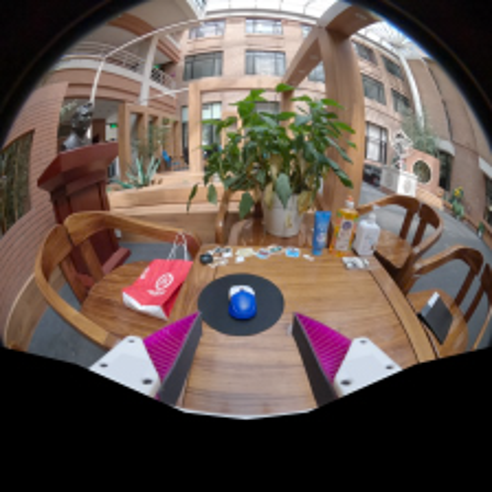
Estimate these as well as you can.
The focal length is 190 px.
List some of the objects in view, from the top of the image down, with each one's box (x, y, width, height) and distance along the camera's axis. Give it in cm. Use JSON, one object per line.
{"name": "green potted plant", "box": [202, 90, 152, 147], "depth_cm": 90.2}
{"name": "wooden chair", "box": [215, 189, 108, 57], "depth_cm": 97.0}
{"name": "yellow bottle", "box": [329, 195, 29, 62], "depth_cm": 58.2}
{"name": "wooden chair", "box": [358, 195, 86, 93], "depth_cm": 94.4}
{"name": "blue tube", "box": [312, 211, 20, 44], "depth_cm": 59.8}
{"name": "white bottle", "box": [354, 213, 26, 42], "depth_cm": 61.4}
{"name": "small sticker", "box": [257, 248, 13, 11], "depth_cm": 66.8}
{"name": "red paper bag", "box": [123, 259, 70, 62], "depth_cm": 66.0}
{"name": "round black mat", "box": [198, 275, 85, 61], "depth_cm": 46.2}
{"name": "blue computer mouse", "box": [228, 286, 29, 35], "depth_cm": 40.6}

